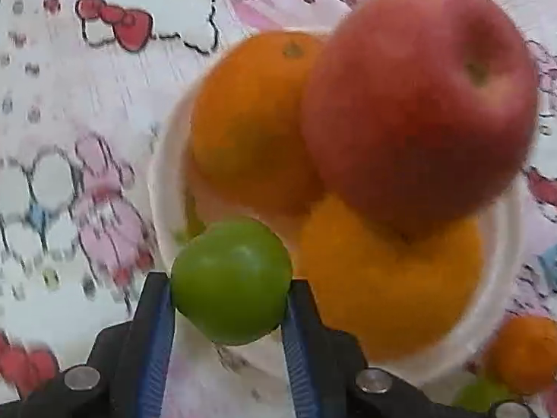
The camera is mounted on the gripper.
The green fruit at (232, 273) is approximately 3.0 centimeters in width.
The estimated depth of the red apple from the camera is 11.5 centimeters.
